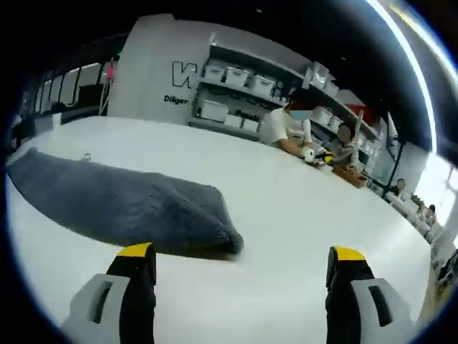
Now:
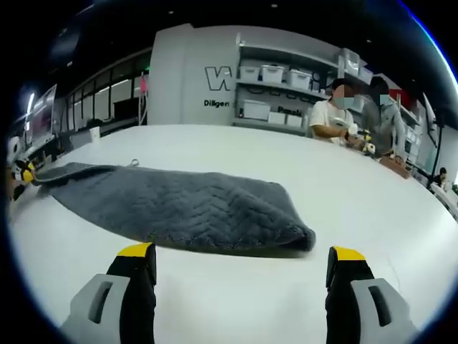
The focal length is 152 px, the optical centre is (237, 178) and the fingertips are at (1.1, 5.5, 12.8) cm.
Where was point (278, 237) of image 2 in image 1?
[203, 239]
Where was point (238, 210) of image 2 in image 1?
[170, 211]
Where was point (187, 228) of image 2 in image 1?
[124, 226]
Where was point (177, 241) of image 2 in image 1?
[116, 237]
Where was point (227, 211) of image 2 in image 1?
[160, 211]
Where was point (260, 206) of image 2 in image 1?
[189, 208]
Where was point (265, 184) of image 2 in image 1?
[201, 187]
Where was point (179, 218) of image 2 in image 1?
[118, 215]
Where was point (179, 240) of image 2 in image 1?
[117, 236]
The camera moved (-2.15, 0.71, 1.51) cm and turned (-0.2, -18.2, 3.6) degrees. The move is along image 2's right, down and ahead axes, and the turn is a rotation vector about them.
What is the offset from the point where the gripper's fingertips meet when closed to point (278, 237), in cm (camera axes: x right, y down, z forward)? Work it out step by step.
In image 1: (203, 239)
Lens distortion: too large to triangulate
Depth by eye ~ 14.4 cm
Right of the camera ~ 4.3 cm
Down from the camera ~ 6.1 cm
Offset = (right, down, depth) - fingertips = (4.3, 6.1, 14.4) - (1.1, 5.5, 12.8) = (3.2, 0.6, 1.6) cm
If I closed now, would that point be between the fingertips? no
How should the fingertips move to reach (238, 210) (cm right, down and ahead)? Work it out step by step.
In image 1: (170, 211)
Lens distortion: too large to triangulate
Depth by eye ~ 17.5 cm
Right of the camera = (x - centre x) * depth / focal length = (238 - 237) * 17.5 / 152 = 0.1 cm
Down from the camera = (y - centre y) * depth / focal length = (210 - 178) * 17.5 / 152 = 3.7 cm
Offset = (right, down, depth) - fingertips = (0.1, 3.7, 17.5) - (1.1, 5.5, 12.8) = (-1.0, -1.8, 4.7) cm
If I closed now, would that point be between the fingertips? no
